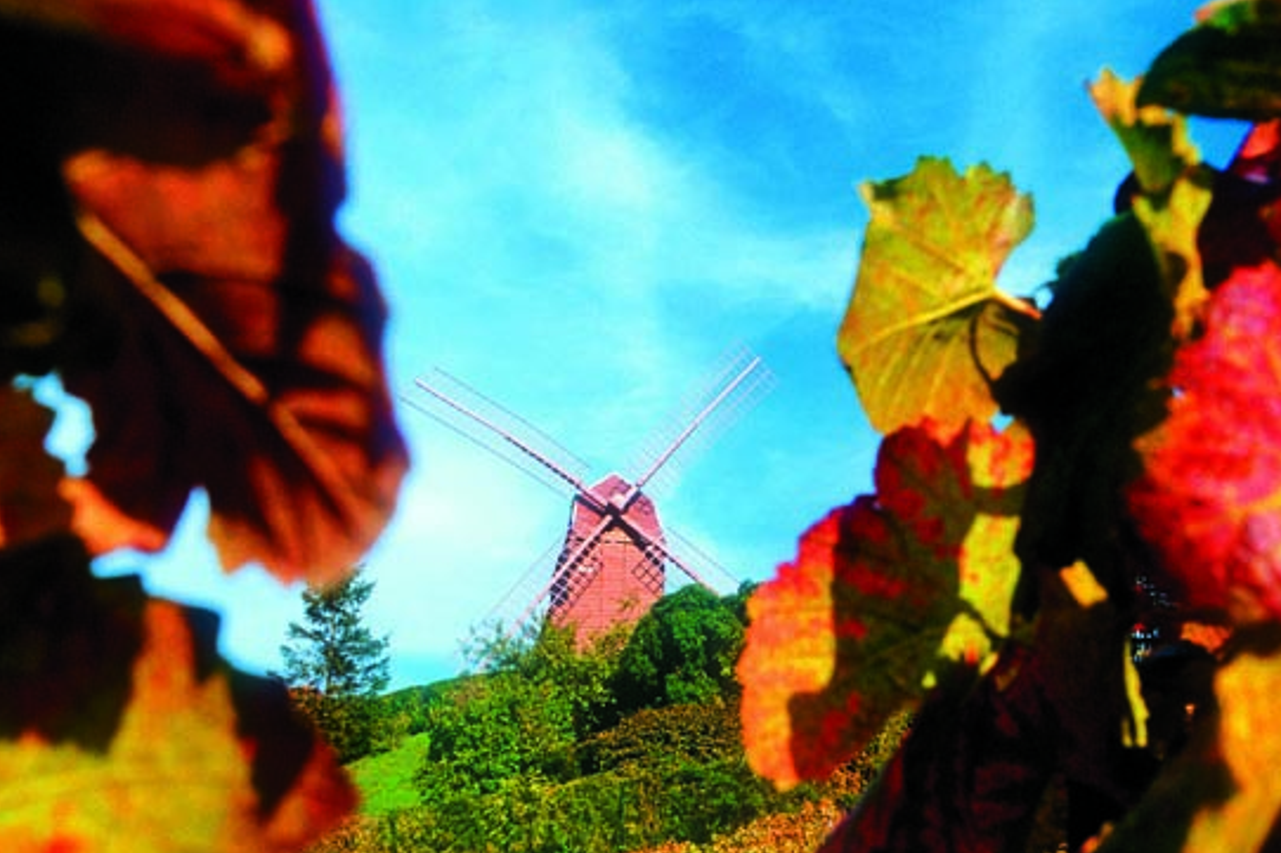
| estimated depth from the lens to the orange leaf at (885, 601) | 37 centimeters |
